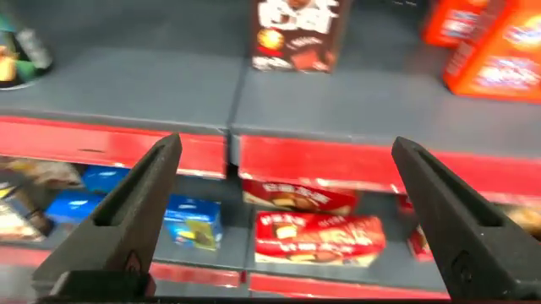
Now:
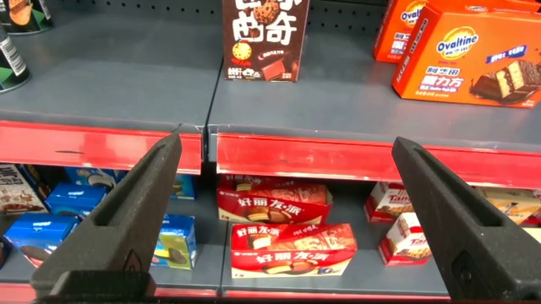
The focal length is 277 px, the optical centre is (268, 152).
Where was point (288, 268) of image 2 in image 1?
[312, 257]
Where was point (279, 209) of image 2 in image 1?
[305, 197]
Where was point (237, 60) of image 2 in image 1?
[265, 49]
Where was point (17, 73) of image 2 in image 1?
[42, 67]
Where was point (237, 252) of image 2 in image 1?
[261, 239]
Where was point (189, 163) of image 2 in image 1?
[212, 165]
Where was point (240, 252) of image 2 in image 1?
[264, 240]
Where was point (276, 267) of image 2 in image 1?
[300, 255]
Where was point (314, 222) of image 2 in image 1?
[342, 212]
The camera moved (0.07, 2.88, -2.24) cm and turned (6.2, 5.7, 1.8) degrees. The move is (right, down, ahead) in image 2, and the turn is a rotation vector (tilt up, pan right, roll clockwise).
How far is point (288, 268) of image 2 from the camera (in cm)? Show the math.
In image 1: (312, 257)
Lens distortion: small
Without the rotation = (312, 257) rotated by (-6.2, -5.7, -1.8) degrees = (289, 290)
Parallax in y = 290 − 268 = 22 px
Pixels from centre = 290 − 152 = 138 px
Depth = (focal length × move down − pixels from centre × move ahead) / parallax = (277 × 2.88 − 138 × (-2.24)) / 22 = (797.76 − (-309.12)) / 22 = 1106.88 / 22 = 50.3 cm
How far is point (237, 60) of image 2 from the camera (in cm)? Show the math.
In image 1: (265, 49)
Lens distortion: small
Without the rotation = (265, 49) rotated by (-6.2, -5.7, -1.8) degrees = (235, 82)
Parallax in y = 82 − 60 = 22 px
Pixels from centre = 82 − 152 = -70 px
Depth = (focal length × move down − pixels from centre × move ahead) / parallax = (277 × 2.88 − (-70) × (-2.24)) / 22 = (797.76 − 156.8) / 22 = 640.96 / 22 = 29.1 cm
